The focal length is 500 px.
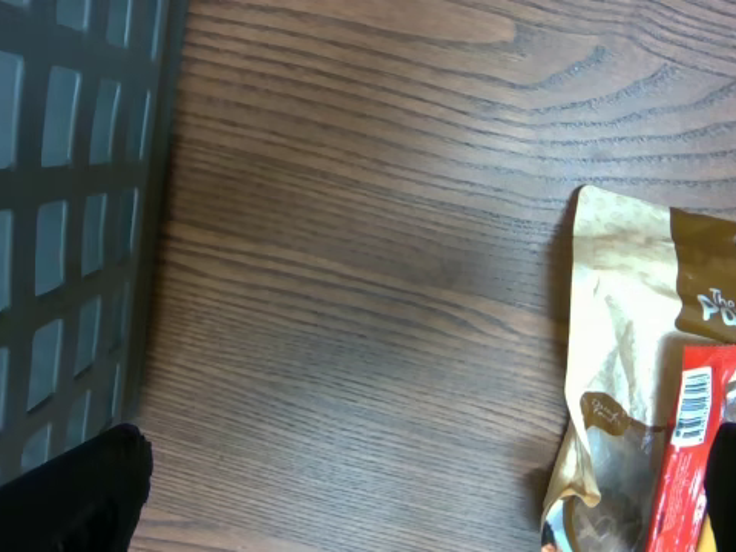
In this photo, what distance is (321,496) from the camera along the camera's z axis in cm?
27.2

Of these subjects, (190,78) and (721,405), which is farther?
(190,78)

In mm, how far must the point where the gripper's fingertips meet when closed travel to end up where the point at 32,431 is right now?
146

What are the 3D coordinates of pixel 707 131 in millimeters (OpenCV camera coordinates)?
(153, -65, 208)

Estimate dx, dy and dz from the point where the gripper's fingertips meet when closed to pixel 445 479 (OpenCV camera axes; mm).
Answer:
(33, 74, 166)

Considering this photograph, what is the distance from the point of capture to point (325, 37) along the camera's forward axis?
8.75 inches

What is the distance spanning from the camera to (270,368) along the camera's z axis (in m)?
0.259

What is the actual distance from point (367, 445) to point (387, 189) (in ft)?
0.436

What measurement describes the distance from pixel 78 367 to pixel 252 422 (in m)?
0.094

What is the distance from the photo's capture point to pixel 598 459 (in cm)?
23.3

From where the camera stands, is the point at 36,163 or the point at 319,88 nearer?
the point at 36,163

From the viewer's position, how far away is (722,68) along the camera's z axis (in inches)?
7.97

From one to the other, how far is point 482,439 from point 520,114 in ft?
0.531

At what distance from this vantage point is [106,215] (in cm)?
19.8

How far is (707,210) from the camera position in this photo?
215 mm

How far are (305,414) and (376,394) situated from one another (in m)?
0.039

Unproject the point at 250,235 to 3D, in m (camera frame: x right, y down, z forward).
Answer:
(-0.055, -0.019, 0.246)

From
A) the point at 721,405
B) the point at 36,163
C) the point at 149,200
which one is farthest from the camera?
the point at 149,200

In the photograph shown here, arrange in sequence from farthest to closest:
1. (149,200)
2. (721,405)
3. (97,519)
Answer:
1. (149,200)
2. (721,405)
3. (97,519)

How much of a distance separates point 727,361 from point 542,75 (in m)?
0.144

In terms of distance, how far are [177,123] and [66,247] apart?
0.089 meters

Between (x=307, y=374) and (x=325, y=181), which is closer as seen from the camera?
(x=325, y=181)

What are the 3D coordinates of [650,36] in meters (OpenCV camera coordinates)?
(0.123, -0.105, 0.204)

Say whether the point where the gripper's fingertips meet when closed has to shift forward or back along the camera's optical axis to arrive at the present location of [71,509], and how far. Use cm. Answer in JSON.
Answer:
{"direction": "back", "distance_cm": 2.1}

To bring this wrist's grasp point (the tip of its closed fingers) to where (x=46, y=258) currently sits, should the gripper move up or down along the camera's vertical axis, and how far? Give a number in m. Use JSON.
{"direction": "up", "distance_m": 0.039}

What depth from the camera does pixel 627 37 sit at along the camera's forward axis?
20.5 cm

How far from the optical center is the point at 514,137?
22.0cm
